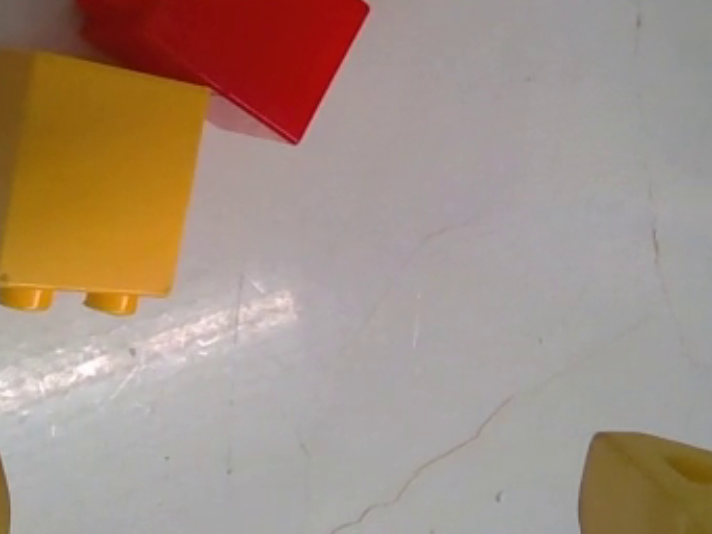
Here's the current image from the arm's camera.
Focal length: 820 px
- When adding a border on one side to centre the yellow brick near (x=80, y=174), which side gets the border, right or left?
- Left.
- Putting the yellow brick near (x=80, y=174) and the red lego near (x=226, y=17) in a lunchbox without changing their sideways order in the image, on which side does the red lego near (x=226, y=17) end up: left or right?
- Right.
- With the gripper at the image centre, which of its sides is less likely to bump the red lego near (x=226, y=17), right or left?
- Right.
